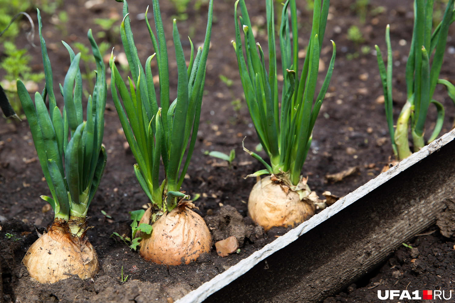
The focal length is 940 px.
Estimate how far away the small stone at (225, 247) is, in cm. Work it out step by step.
Opposite edges: (216, 251), (238, 242)
Real span ≈ 2.3 cm
Span in the image = sqrt((238 - 216)^2 + (251 - 242)^2) = 24 px
Depth = focal length * real span / span in the image = 940 * 2.3 / 24 = 90.1 cm
